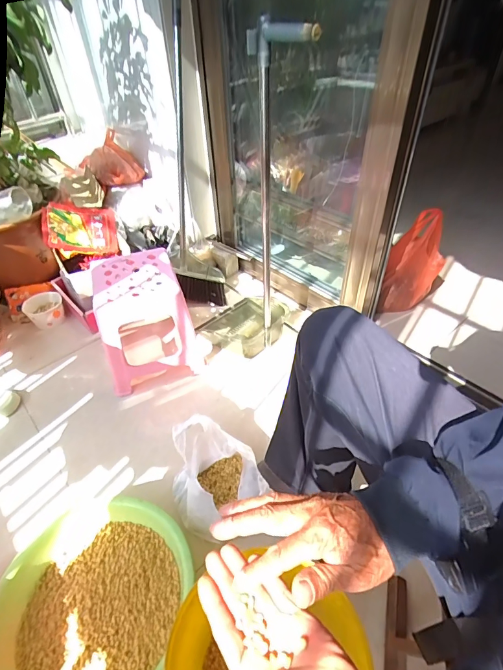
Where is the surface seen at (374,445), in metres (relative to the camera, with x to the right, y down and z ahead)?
(0.155, 0.139, 0.467)

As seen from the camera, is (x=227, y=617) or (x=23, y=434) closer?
(x=227, y=617)

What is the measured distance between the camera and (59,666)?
60.4cm

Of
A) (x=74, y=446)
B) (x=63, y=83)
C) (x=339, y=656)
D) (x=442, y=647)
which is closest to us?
(x=339, y=656)

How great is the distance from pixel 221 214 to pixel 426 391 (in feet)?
3.769

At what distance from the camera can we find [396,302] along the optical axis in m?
1.250

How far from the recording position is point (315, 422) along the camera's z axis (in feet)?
1.918

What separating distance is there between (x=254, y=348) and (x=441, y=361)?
57.1 cm

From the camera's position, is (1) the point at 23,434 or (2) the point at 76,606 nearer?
(2) the point at 76,606

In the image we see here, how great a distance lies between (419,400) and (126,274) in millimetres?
844

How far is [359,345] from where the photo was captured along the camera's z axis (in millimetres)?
480

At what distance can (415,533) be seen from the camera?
0.319 meters

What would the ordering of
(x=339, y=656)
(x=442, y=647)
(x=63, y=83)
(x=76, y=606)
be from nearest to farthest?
(x=339, y=656) → (x=442, y=647) → (x=76, y=606) → (x=63, y=83)

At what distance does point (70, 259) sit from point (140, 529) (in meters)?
0.916

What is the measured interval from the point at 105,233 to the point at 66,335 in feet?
1.241

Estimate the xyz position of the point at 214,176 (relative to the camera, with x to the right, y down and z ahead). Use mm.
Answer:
(-137, -581, 1362)

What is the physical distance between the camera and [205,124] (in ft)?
4.115

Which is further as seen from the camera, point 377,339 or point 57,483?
point 57,483

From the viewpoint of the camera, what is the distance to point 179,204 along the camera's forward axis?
132.5 cm

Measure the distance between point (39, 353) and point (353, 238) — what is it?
1033mm

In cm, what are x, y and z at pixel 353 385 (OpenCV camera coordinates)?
(13.1, 6.5, 47.5)

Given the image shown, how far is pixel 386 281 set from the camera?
1.226 m

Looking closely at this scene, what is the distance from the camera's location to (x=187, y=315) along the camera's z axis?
1007 millimetres
